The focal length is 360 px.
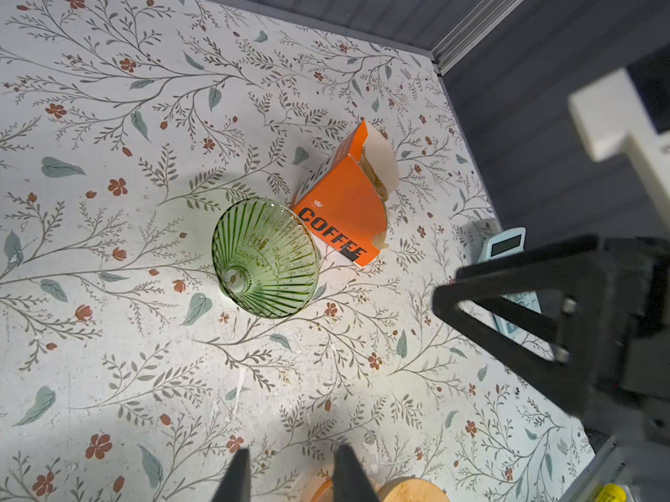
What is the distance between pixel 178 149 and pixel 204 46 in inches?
5.71

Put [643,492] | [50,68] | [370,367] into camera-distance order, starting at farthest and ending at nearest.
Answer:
[643,492] → [370,367] → [50,68]

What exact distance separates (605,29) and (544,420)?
0.56 metres

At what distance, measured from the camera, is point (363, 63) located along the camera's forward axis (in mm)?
603

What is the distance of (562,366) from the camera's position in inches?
6.98

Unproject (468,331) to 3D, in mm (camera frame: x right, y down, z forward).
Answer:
(69, 41, 203)

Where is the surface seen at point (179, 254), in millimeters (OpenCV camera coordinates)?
(-146, 3, 324)

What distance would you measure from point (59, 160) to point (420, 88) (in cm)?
58.8

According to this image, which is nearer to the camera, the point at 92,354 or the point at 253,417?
the point at 92,354

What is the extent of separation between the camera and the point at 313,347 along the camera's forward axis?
0.38 m

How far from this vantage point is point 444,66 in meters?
0.80

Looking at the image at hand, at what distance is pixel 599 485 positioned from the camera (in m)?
0.59

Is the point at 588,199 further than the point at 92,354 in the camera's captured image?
Yes

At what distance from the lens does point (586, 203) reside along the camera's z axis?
2.144 ft

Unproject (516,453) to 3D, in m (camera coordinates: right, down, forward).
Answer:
(0.236, 0.253, 0.509)

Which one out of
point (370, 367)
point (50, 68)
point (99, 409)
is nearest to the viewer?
point (99, 409)

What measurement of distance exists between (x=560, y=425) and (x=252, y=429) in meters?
0.50

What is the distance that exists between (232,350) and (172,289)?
0.07 meters

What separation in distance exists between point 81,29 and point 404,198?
16.96 inches

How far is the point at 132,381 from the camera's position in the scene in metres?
0.27

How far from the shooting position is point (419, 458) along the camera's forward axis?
0.41 m

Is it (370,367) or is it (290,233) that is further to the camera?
(370,367)

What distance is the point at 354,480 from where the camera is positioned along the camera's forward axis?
80 mm
